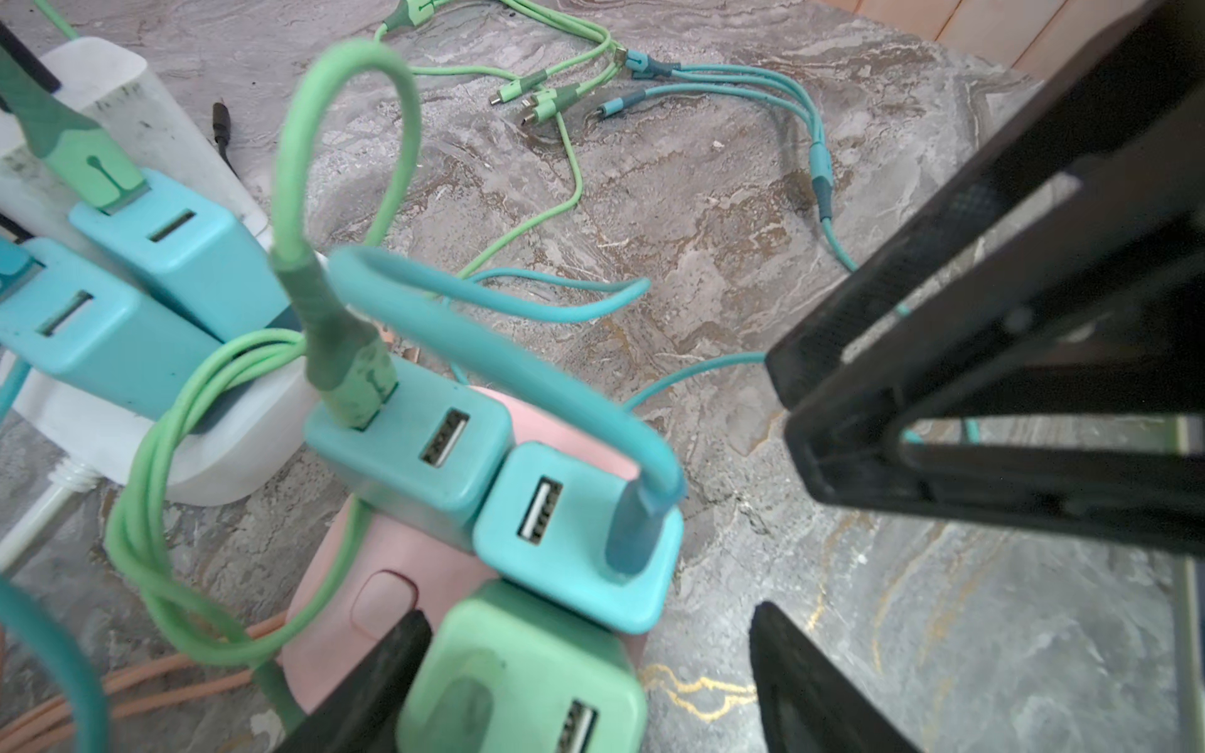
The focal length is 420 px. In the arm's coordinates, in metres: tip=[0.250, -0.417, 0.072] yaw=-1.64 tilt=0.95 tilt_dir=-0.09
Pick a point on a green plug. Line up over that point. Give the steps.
Green plug: at (522, 679)
Spot straight below the gripper: (588, 629)
Gap right in the picture ≈ -0.013 m
Gap up in the picture ≈ -0.007 m
Picture right, in the arm's axes = (cos(yaw), sin(yaw)) = (cos(-1.64), sin(-1.64)) = (-0.069, -0.998)
Picture up, in the arm's axes = (-sin(yaw), cos(yaw)) = (0.998, -0.069)
Move = gap right * picture right + gap up * picture up = -0.013 * (-0.069, -0.998) + (-0.007) * (0.998, -0.069) = (-0.006, 0.013) m
New position = tip + move = (0.250, -0.417) + (-0.006, 0.013) = (0.244, -0.404) m
Distance to move = sqrt((-0.006)^2 + 0.013^2) = 0.014 m
Lined up already (within 0.02 m)? 0.014 < 0.02, so yes
